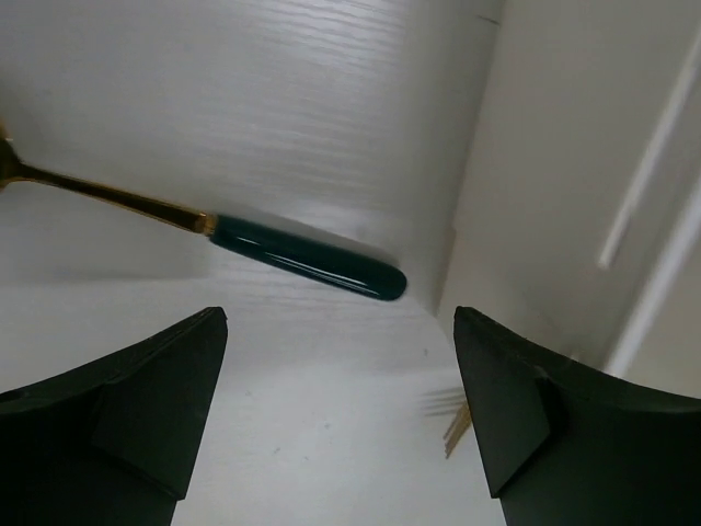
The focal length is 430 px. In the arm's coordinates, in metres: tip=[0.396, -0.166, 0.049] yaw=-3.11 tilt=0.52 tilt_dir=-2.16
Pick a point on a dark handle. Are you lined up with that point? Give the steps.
Dark handle: pixel (344, 269)
Where the gripper would land: (320, 284)
Offset right in the image ≈ 0.010 m
Offset up in the image ≈ 0.006 m
Image right, in the arm's axes = (cos(yaw), sin(yaw)) = (cos(-3.11), sin(-3.11)) = (-1.000, -0.032)
Image up, in the arm's axes = (-sin(yaw), cos(yaw)) = (0.032, -1.000)
Move = offset right × image right + offset up × image up = 0.010 × (-1.000, -0.032) + 0.006 × (0.032, -1.000) = (-0.010, -0.006) m
New position = tip + move = (0.396, -0.166) + (-0.010, -0.006) = (0.386, -0.172) m
Length of the move = √((-0.010)² + (-0.006)²) = 0.012 m
Lined up (within 0.02 m)? 0.012 < 0.02, so yes
